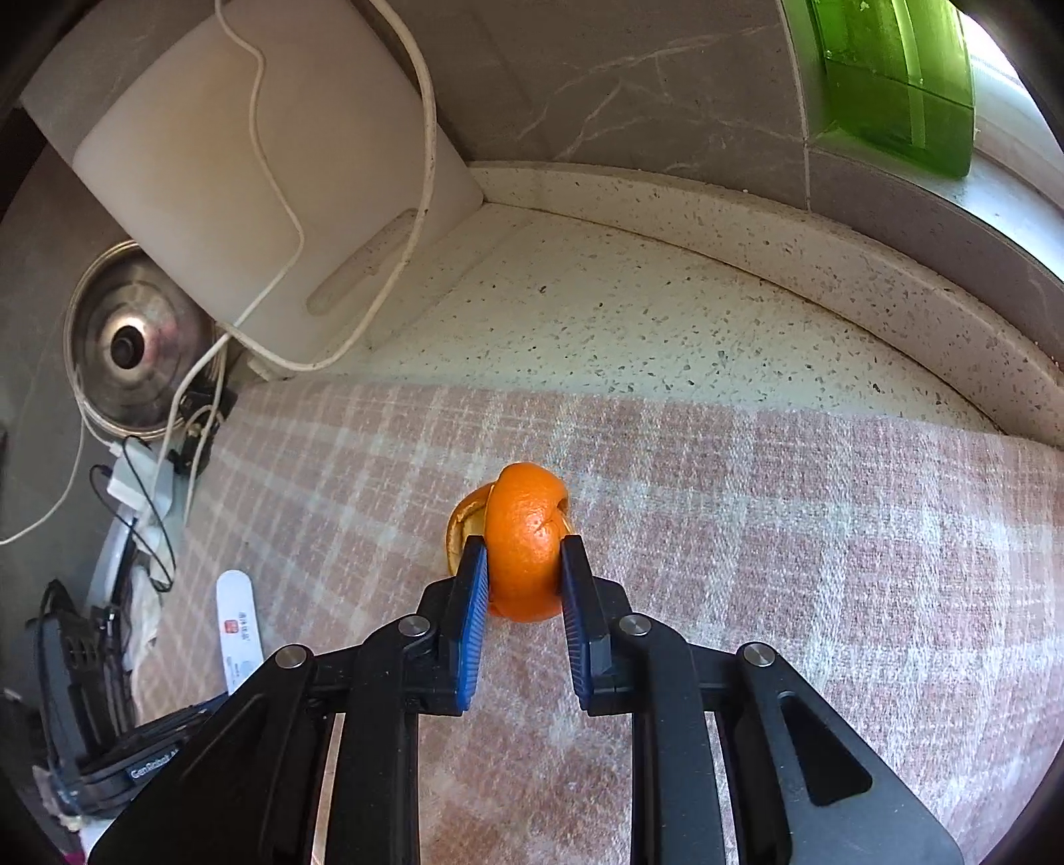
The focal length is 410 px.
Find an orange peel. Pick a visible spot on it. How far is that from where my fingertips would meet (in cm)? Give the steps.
Where the fingertips would meet: at (529, 556), depth ~ 12.9 cm
Orange peel: at (526, 539), depth ~ 10.8 cm
Forward = object depth - fingertip depth = 10.8 - 12.9 = -2.1 cm
Right of the fingertips ~ -0.1 cm
Down from the fingertips ~ -1.1 cm
Total distance = sqrt(forward**2 + right**2 + down**2) = sqrt((-2.1)**2 + (-0.1)**2 + (-1.1)**2) = 2.4 cm
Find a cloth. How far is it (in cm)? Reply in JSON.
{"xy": [798, 533], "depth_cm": 11.7}
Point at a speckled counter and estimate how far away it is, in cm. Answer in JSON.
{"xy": [665, 313], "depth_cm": 20.8}
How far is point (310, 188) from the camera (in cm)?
26.9
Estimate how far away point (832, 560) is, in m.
0.105
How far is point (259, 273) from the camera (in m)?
0.285
